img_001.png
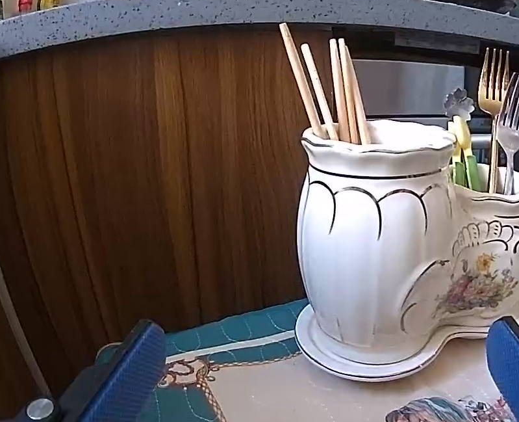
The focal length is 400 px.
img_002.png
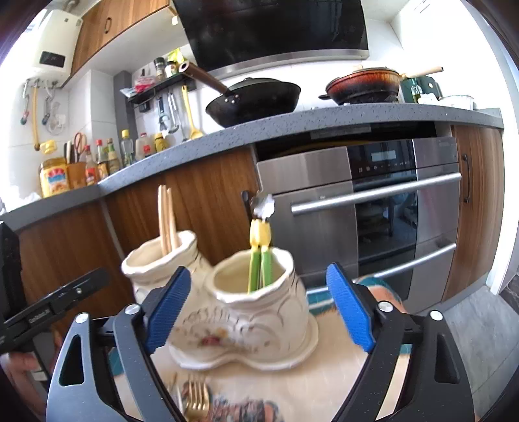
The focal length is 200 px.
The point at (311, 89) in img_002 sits 33.1 inches from the camera.
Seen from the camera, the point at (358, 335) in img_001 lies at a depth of 8.5 inches.
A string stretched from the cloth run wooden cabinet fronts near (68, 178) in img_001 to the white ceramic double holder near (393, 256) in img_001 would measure 15.7 inches.
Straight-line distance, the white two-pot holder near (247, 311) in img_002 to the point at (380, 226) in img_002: 16.8 inches.
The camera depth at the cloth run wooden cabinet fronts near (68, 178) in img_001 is 17.5 inches.
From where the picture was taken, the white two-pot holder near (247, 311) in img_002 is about 5.6 inches away.
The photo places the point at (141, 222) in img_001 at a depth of 18.9 inches.
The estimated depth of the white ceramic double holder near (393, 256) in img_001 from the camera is 7.3 inches.
